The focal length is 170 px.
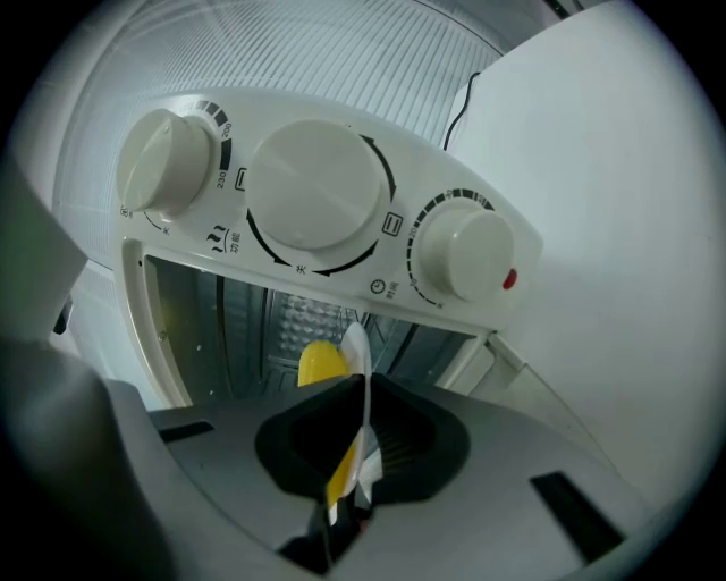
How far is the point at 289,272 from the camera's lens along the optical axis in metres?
0.062

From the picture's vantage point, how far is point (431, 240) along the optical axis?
6.1cm

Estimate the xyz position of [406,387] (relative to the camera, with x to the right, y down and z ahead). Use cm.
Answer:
(2.2, 5.1, 8.2)

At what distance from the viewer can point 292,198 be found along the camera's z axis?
44 mm

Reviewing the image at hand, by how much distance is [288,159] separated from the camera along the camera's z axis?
0.134 ft

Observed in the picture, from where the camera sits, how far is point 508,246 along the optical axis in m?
0.057

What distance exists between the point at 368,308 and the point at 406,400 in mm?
47

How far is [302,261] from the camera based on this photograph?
60 millimetres

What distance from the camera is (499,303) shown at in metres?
0.087

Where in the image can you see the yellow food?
[320,361]

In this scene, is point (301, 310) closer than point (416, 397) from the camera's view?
No

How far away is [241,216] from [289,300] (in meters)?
0.295

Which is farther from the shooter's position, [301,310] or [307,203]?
[301,310]

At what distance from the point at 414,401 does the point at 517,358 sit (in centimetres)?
7.4

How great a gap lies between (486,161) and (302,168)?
24.0 cm

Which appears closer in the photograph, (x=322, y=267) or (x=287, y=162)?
(x=287, y=162)

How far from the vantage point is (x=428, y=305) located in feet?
0.254

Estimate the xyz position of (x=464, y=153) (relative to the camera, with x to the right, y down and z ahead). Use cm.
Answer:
(15.3, -20.8, 19.8)
